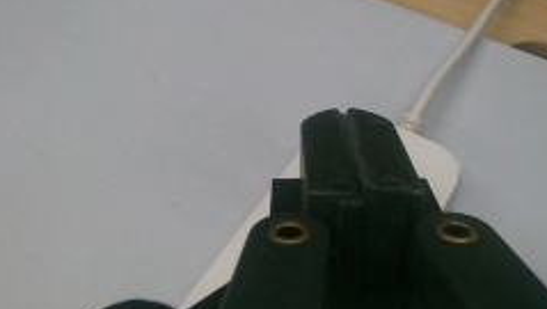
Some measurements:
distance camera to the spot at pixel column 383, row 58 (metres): 0.303
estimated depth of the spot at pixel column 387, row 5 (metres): 0.332
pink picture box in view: nope
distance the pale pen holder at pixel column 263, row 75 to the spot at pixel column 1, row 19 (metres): not visible
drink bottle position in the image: not found
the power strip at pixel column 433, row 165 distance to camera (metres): 0.220
